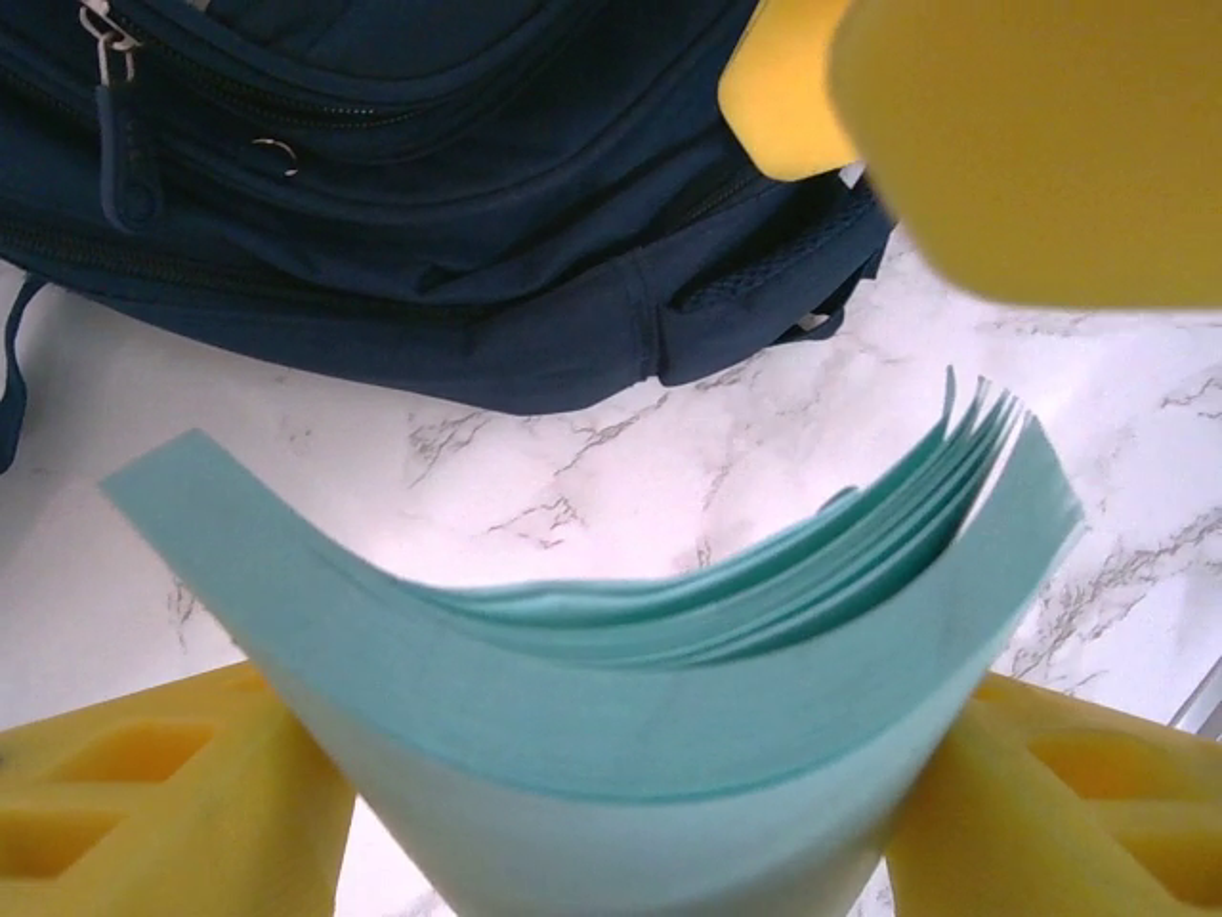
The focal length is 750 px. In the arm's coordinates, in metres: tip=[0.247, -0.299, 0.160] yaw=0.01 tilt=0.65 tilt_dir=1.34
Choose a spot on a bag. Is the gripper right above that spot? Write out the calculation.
Bag: at (499, 205)
Going straight down, the gripper lands at: (615, 689)
Gap right in the image: about -0.016 m
Gap up in the image: about 0.101 m
Image right, in the arm's axes = (cos(yaw), sin(yaw)) = (cos(0.01), sin(0.01)) = (1.000, 0.010)
Image up, in the arm's axes = (-sin(yaw), cos(yaw)) = (-0.010, 1.000)
Move = gap right * image right + gap up * image up = -0.016 * (1.000, 0.010) + 0.101 * (-0.010, 1.000) = (-0.017, 0.101) m
New position = tip + move = (0.247, -0.299) + (-0.017, 0.101) = (0.230, -0.198) m
Distance to move = sqrt((-0.017)^2 + 0.101^2) = 0.102 m
Lined up (within 0.02 m)? 0.102 >= 0.02, so no
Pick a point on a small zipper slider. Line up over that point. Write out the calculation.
Small zipper slider: at (134, 199)
Going straight down, the gripper lands at: (615, 689)
Gap right in the image: about -0.097 m
Gap up in the image: about 0.093 m
Image right, in the arm's axes = (cos(yaw), sin(yaw)) = (cos(0.01), sin(0.01)) = (1.000, 0.010)
Image up, in the arm's axes = (-sin(yaw), cos(yaw)) = (-0.010, 1.000)
Move = gap right * image right + gap up * image up = -0.097 * (1.000, 0.010) + 0.093 * (-0.010, 1.000) = (-0.098, 0.092) m
New position = tip + move = (0.247, -0.299) + (-0.098, 0.092) = (0.149, -0.207) m
Distance to move = sqrt((-0.098)^2 + 0.092^2) = 0.134 m
Lined up to begin with (within 0.02 m)? 0.134 >= 0.02, so no
